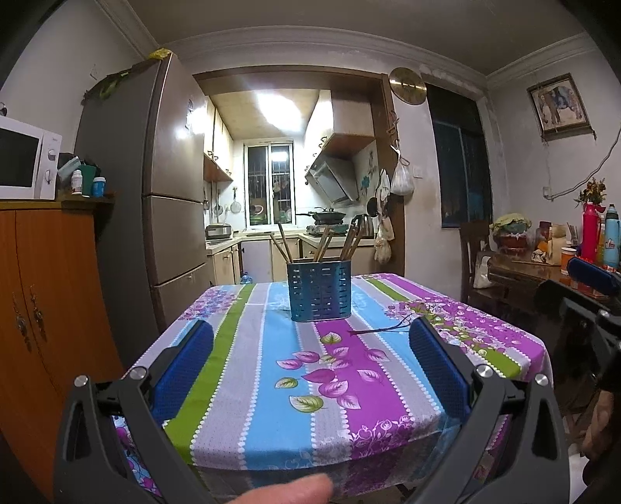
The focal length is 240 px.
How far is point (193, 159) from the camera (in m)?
1.06
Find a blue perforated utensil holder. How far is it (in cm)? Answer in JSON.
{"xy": [320, 287], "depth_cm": 53.8}
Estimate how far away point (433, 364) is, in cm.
8.4
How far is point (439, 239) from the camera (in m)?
1.65
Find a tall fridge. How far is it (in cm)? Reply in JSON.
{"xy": [136, 132], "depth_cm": 67.8}
